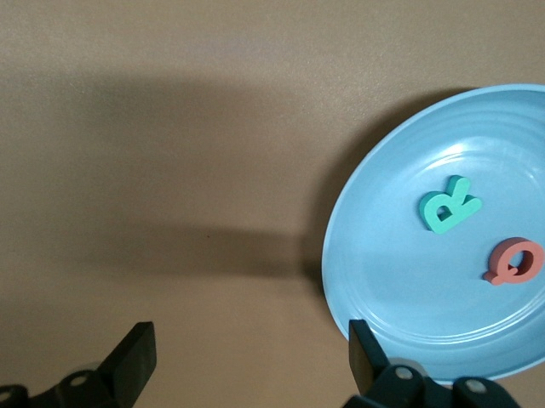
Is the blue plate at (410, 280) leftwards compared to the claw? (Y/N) N
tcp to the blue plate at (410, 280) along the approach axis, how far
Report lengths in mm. About 61 millimeters.
